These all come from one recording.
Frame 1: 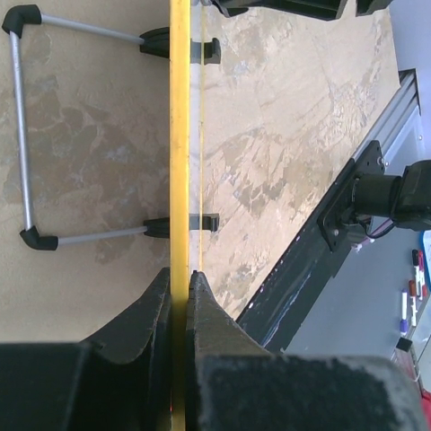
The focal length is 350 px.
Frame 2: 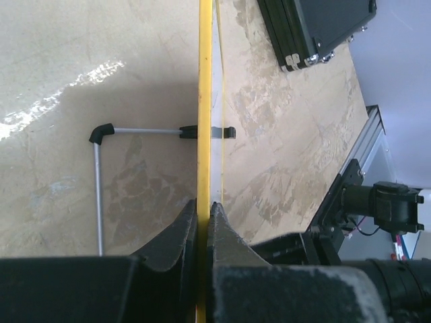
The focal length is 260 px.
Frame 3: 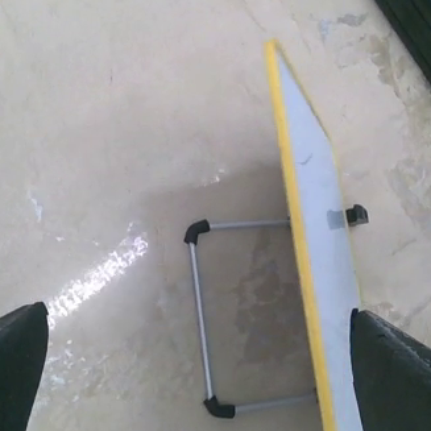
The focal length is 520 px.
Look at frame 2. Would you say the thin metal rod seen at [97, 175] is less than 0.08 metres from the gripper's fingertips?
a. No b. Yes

a. No

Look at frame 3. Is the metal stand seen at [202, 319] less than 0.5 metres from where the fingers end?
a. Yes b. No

a. Yes

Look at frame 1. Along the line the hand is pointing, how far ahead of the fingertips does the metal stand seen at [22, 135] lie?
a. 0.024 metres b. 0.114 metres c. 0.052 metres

b. 0.114 metres

